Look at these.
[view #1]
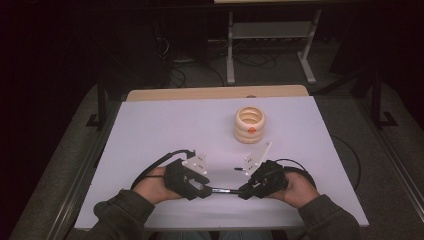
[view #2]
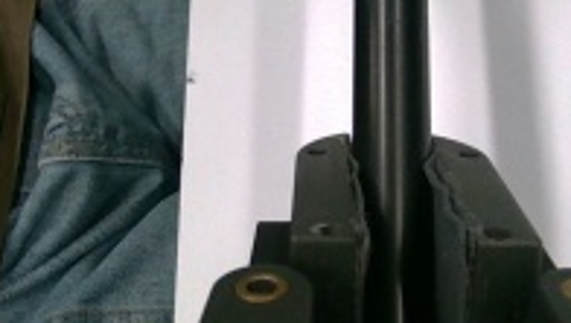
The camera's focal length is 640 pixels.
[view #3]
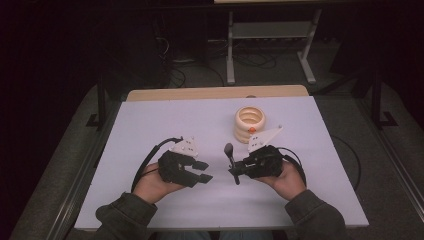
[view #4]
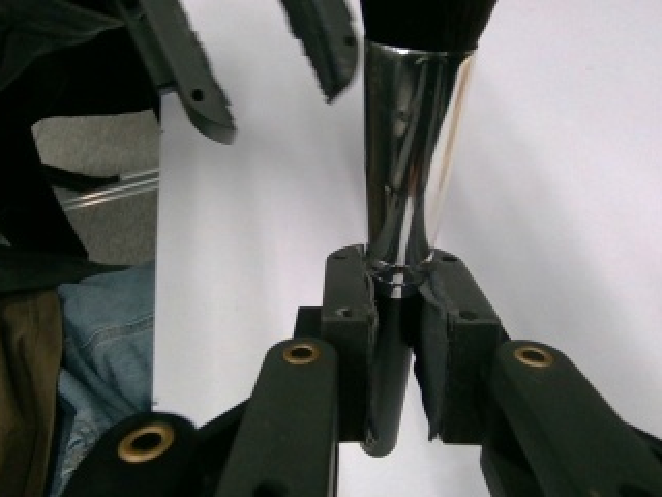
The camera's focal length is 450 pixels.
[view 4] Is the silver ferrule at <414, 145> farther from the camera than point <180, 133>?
No
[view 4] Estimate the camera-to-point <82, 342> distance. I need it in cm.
35.8 centimeters
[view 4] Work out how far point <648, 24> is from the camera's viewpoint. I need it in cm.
31.2 centimeters
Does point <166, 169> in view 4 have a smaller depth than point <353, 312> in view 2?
No
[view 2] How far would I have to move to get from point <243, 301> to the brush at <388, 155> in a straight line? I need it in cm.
3.4 centimeters
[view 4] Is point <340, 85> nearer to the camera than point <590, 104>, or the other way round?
Point <340, 85>
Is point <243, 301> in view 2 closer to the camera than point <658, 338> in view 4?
Yes
